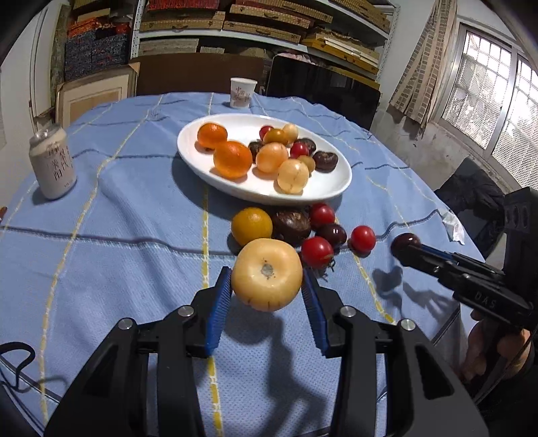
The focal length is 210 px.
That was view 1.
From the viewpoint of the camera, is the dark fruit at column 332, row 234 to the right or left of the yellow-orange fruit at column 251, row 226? Right
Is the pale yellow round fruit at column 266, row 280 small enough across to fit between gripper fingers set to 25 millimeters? Nope
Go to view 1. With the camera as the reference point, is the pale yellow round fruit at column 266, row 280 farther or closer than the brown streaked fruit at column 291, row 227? Closer
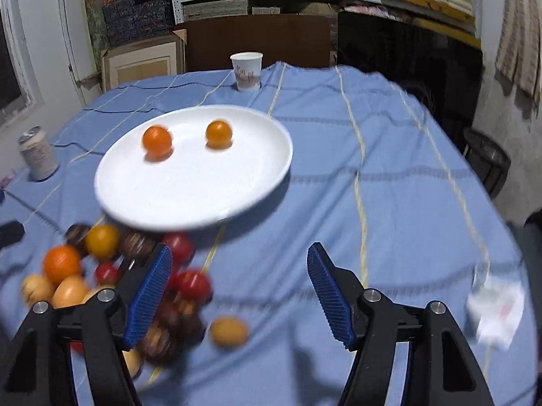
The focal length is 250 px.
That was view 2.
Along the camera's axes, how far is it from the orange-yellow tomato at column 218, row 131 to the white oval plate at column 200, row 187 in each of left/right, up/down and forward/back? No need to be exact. Left: 17 millimeters, down: 75 millimeters, back: 39 millimeters
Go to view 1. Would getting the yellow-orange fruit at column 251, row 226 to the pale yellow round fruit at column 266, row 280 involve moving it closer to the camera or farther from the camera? Closer
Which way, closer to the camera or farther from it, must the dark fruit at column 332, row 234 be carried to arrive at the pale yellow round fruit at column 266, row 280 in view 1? Closer
